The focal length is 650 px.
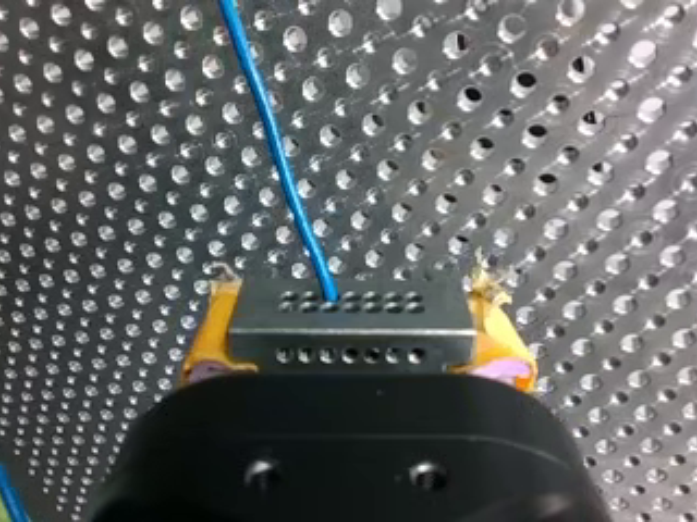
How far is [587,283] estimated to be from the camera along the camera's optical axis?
0.27 m

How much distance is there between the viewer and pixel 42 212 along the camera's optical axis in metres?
0.35

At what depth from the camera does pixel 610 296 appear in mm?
271

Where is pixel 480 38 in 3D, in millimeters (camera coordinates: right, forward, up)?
(47, 234, 80)

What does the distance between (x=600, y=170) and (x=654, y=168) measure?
0.02 metres

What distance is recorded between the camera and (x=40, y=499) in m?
0.51

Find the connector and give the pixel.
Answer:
(347,340)

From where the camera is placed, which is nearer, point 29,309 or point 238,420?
point 238,420

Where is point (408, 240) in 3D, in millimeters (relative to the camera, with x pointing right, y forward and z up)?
(26, 287, 9)

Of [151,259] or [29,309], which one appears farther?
[29,309]

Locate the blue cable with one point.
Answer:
[277, 153]

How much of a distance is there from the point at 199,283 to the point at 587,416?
203 millimetres

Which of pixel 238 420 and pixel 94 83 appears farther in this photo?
pixel 94 83

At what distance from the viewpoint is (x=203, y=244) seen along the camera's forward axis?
324 millimetres

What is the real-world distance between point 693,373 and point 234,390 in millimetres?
255

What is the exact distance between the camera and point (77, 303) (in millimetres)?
376

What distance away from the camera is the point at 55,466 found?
0.48 meters

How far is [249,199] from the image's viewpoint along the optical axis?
30.1 centimetres

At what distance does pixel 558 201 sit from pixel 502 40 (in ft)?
0.22
